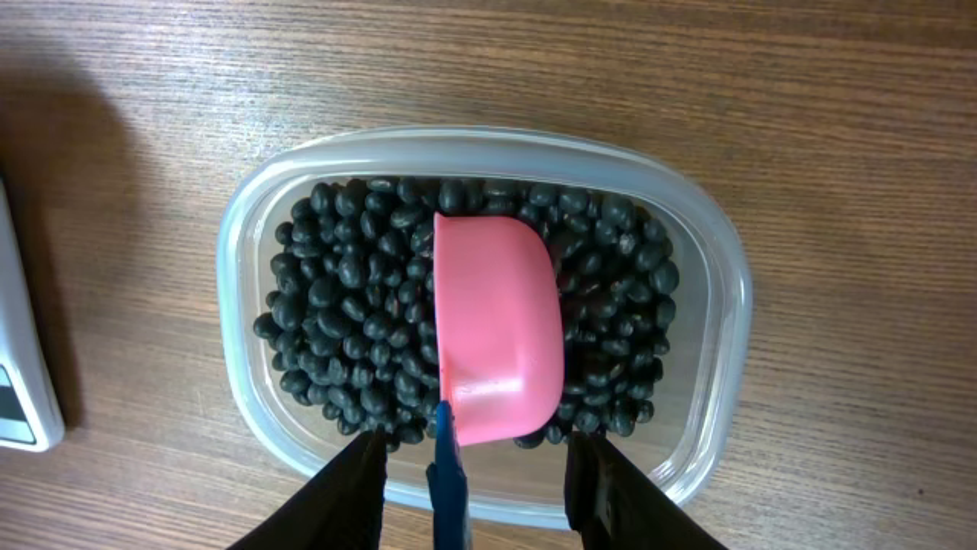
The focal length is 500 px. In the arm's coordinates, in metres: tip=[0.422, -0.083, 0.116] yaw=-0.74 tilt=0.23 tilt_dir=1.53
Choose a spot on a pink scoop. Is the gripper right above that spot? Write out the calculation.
Pink scoop: at (496, 303)
Spot straight below the gripper: (506, 366)
Error right in the picture ≈ -0.004 m
Error up in the picture ≈ 0.016 m
Picture right, in the arm's axes = (cos(yaw), sin(yaw)) = (cos(-0.74), sin(-0.74)) = (0.738, -0.674)
Picture up, in the arm's axes = (-sin(yaw), cos(yaw)) = (0.674, 0.738)
Move = error right * picture right + error up * picture up = -0.004 * (0.738, -0.674) + 0.016 * (0.674, 0.738) = (0.008, 0.015) m
New position = tip + move = (0.422, -0.083) + (0.008, 0.015) = (0.430, -0.068) m
Length of the move = sqrt(0.008^2 + 0.015^2) = 0.017 m
Lined up (within 0.02 m)? 0.017 < 0.02, so yes
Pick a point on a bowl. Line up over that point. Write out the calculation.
Bowl: at (673, 448)
Spot straight below the gripper: (506, 366)
Error right in the picture ≈ 0.050 m
Error up in the picture ≈ -0.031 m
Picture right, in the arm's axes = (cos(yaw), sin(yaw)) = (cos(-0.74), sin(-0.74)) = (0.738, -0.674)
Picture up, in the arm's axes = (-sin(yaw), cos(yaw)) = (0.674, 0.738)
Move = error right * picture right + error up * picture up = 0.050 * (0.738, -0.674) + (-0.031) * (0.674, 0.738) = (0.016, -0.057) m
New position = tip + move = (0.422, -0.083) + (0.016, -0.057) = (0.438, -0.140) m
Length of the move = sqrt(0.016^2 + (-0.057)^2) = 0.059 m
Lined up to begin with (within 0.02 m)? 0.059 >= 0.02, so no
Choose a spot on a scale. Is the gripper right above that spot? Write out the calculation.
Scale: at (32, 425)
Spot straight below the gripper: (506, 366)
Error right in the picture ≈ -0.271 m
Error up in the picture ≈ -0.093 m
Picture right, in the arm's axes = (cos(yaw), sin(yaw)) = (cos(-0.74), sin(-0.74)) = (0.738, -0.674)
Picture up, in the arm's axes = (-sin(yaw), cos(yaw)) = (0.674, 0.738)
Move = error right * picture right + error up * picture up = -0.271 * (0.738, -0.674) + (-0.093) * (0.674, 0.738) = (-0.263, 0.114) m
New position = tip + move = (0.422, -0.083) + (-0.263, 0.114) = (0.159, 0.031) m
Length of the move = sqrt((-0.263)^2 + 0.114^2) = 0.287 m
Lined up (within 0.02 m)? 0.287 >= 0.02, so no
